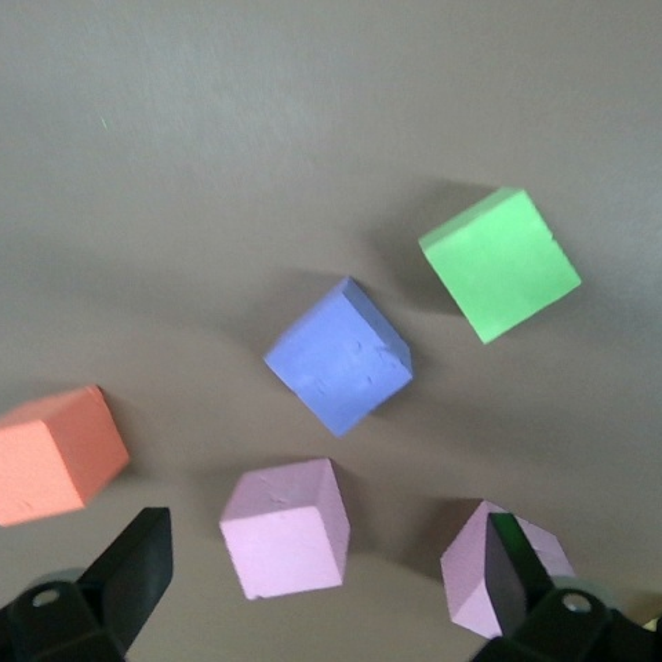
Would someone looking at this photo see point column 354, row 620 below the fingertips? Yes
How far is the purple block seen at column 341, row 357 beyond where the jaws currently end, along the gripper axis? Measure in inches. 5.4 inches
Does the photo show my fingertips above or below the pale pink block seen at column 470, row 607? Above
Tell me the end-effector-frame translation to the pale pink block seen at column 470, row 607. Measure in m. Right 0.078 metres, down 0.124 metres, forward 0.162 metres
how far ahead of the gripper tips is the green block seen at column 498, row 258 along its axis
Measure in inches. 4.8 inches
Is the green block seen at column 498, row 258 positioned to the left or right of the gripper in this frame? Right
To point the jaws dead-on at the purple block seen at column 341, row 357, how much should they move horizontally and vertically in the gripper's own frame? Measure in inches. Left 0.1 inches, up 1.5 inches
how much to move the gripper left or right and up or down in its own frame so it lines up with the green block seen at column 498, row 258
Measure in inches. Right 3.2 inches, up 3.6 inches
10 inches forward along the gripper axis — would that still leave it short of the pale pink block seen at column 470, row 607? No
